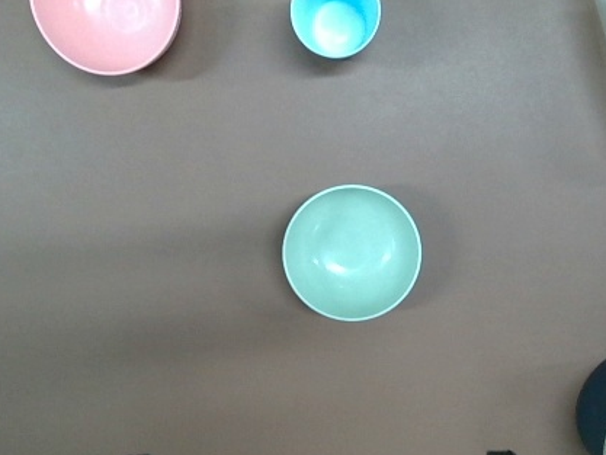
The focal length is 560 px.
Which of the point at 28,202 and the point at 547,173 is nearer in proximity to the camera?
the point at 547,173

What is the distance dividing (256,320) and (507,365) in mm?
283

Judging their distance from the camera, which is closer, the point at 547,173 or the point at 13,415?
the point at 547,173

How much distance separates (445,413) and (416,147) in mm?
299

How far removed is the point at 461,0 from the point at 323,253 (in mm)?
287

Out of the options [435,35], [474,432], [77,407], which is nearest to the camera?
[435,35]

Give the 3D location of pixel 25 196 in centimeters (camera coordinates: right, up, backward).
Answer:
(-29.0, 3.1, -62.3)

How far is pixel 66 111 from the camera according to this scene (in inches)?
23.82

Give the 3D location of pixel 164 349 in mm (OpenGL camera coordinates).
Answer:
(-151, -136, -635)

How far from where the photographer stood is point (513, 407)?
60.6cm

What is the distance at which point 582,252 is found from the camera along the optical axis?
574mm

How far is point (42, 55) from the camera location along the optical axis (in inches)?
23.57

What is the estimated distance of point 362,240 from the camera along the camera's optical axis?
22.92 inches

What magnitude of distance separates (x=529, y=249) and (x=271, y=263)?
0.910 feet

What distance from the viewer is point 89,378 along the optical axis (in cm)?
64.9

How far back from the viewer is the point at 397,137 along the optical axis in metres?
0.58

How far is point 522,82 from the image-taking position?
1.824 ft

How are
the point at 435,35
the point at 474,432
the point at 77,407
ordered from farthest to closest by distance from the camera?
the point at 77,407, the point at 474,432, the point at 435,35

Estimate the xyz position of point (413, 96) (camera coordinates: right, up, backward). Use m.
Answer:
(0.113, 0.133, -0.569)

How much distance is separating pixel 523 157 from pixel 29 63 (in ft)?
1.68

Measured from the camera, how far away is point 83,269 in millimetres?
629

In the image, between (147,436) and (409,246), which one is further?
(147,436)

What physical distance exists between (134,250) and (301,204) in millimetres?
187
